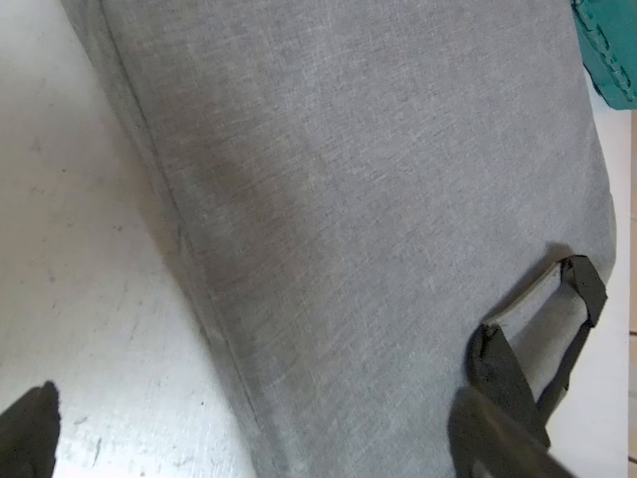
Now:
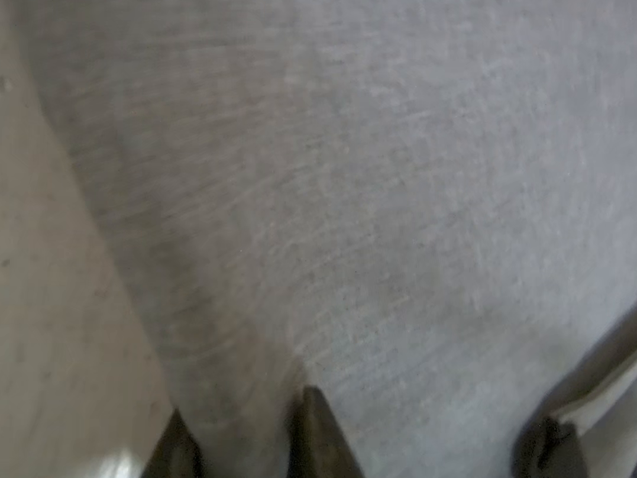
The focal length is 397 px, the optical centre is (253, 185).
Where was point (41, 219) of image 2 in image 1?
[146, 200]
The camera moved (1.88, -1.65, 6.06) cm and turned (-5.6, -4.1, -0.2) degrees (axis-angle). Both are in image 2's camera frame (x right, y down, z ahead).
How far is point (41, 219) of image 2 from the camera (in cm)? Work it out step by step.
In image 1: (146, 200)
Lens distortion: small
Corrected for the turn = (146, 200) rotated by (5.6, 4.1, 0.2) degrees = (176, 161)
Parallax in x = 176 - 41 = 135 px
Pixels from centre = 176 - 253 = -77 px
Depth = (focal length · move right - pixels from centre · move ahead) / parallax = (397 · 1.88 - (-77) · 6.06) / 135 = (746.36 - (-466.62)) / 135 = 1212.98 / 135 = 9.0 cm
